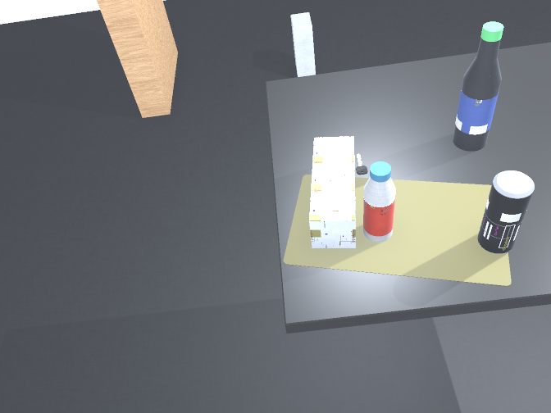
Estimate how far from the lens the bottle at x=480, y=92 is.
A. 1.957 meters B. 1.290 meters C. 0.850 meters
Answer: C. 0.850 meters
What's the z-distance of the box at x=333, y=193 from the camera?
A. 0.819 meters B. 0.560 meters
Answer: A. 0.819 meters
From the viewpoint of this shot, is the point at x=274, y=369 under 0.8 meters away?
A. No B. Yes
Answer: A. No
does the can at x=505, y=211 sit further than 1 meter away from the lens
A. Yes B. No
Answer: B. No
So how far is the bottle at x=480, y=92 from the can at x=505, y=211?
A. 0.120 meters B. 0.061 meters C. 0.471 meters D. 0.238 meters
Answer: D. 0.238 meters
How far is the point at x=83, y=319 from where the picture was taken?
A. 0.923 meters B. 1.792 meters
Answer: B. 1.792 meters
